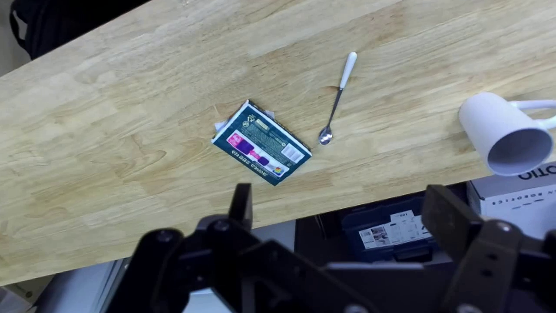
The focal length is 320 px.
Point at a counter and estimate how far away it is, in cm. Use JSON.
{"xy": [109, 152], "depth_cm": 67.2}
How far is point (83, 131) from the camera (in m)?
0.645
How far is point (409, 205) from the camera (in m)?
0.974
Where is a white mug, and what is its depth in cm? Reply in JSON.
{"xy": [482, 126], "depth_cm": 47.5}
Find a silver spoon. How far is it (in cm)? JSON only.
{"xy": [337, 100], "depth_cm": 55.3}
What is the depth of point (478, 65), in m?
0.502
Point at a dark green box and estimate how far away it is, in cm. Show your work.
Location: (260, 143)
Edge pixels: (229, 120), (294, 170)
Size in the image = √((294 - 229)² + (170 - 120)²) = 82 px
Real size ≈ 15.9 cm
Distance = focal length × real size / size in the image = 320 × 15.9 / 82 = 62.0 cm
